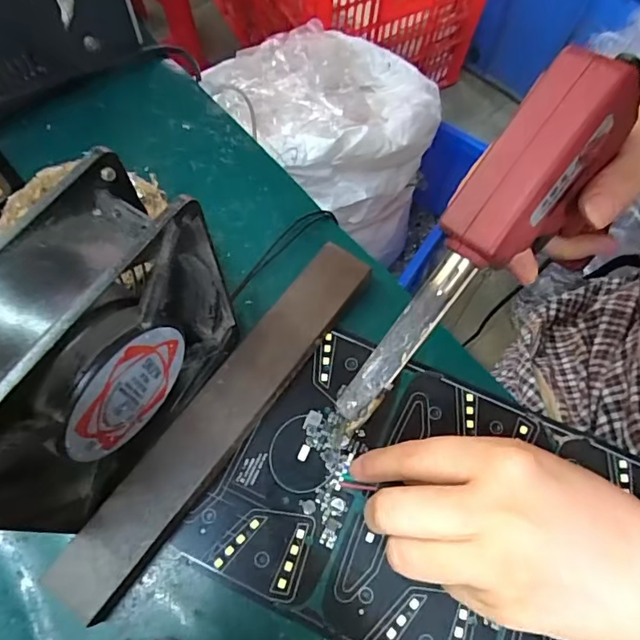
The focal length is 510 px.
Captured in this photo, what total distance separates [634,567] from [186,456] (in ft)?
0.594

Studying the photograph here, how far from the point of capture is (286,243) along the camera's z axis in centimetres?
29.3

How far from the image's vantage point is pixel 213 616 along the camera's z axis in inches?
8.55

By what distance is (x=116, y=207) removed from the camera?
6.84 inches

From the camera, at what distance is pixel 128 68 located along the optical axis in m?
0.337

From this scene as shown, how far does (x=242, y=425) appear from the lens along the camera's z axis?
0.779 ft

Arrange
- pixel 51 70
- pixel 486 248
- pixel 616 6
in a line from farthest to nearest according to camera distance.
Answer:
pixel 616 6, pixel 51 70, pixel 486 248

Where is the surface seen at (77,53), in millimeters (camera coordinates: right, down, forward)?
(-148, -161, 313)

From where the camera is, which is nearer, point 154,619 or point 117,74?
point 154,619

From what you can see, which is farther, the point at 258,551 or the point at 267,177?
the point at 267,177

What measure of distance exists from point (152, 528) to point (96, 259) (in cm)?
12.2

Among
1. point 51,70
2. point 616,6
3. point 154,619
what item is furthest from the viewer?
point 616,6

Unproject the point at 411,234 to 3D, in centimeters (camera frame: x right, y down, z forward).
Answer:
(20.2, -18.8, 114.7)

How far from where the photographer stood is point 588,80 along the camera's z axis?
183 millimetres

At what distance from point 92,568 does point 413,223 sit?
1042 mm

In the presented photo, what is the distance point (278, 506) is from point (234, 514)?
2.1 centimetres

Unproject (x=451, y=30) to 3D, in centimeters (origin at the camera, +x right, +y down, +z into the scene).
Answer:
(30.8, -68.1, 123.7)

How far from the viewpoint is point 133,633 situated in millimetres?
213

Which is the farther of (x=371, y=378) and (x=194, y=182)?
(x=194, y=182)

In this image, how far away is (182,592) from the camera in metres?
0.220

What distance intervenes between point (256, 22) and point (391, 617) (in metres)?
1.348

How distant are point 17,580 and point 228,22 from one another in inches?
60.74

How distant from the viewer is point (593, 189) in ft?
0.697
